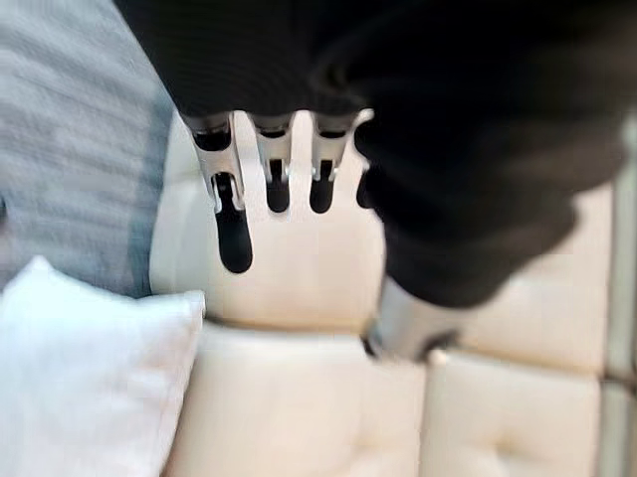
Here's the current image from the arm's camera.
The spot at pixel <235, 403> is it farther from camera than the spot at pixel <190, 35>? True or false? true
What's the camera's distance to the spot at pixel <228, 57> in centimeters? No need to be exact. 7 centimeters
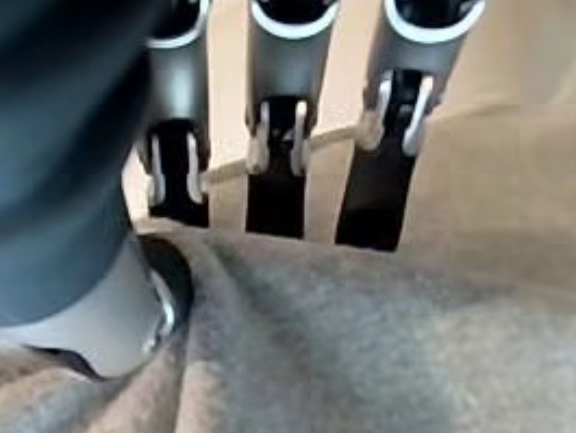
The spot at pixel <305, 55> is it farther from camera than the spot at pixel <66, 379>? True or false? true
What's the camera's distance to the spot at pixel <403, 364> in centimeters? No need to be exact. 12 centimeters
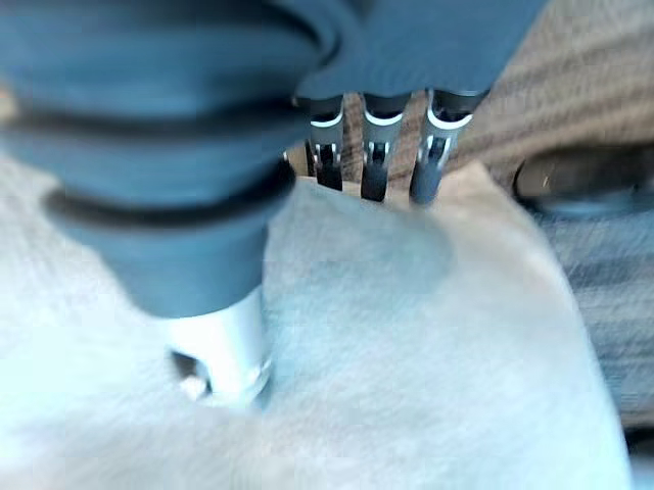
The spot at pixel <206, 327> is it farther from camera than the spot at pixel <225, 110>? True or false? true
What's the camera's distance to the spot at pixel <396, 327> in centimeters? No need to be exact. 11 centimeters
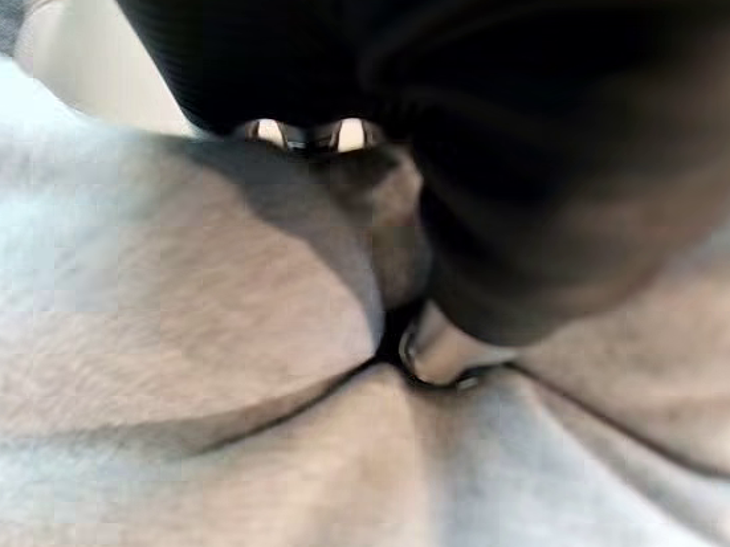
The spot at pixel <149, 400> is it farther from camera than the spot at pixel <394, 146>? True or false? false
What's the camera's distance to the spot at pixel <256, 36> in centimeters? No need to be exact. 7 centimeters
